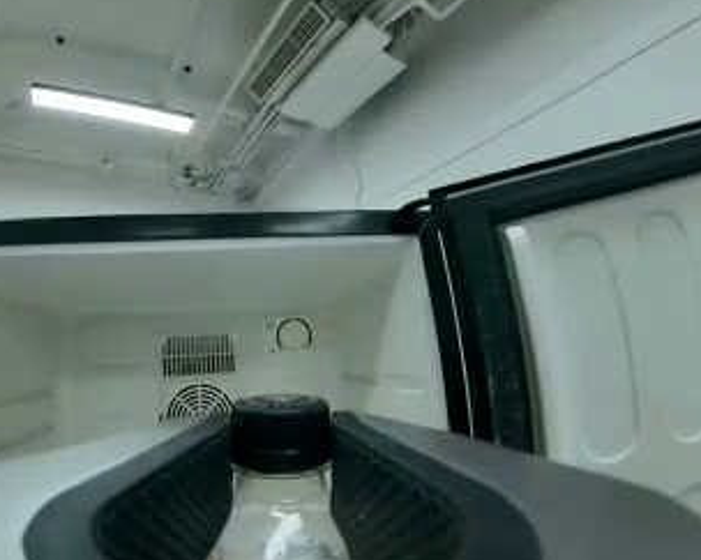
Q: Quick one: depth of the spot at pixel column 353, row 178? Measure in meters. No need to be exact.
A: about 3.00 meters
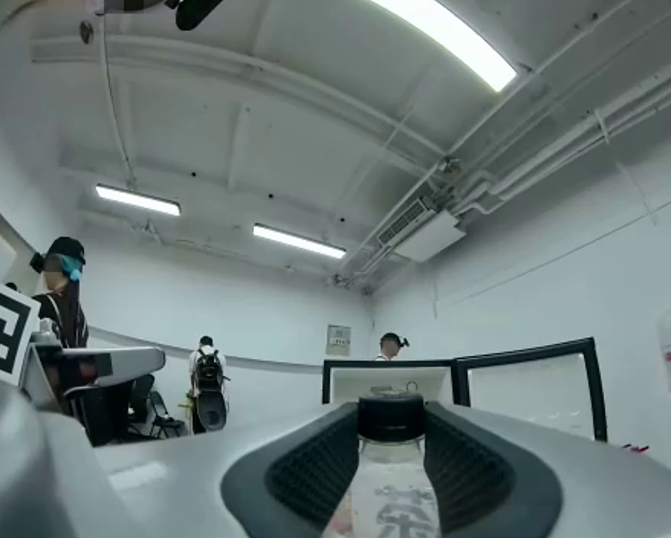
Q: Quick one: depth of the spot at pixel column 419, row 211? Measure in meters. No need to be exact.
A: about 2.47 meters
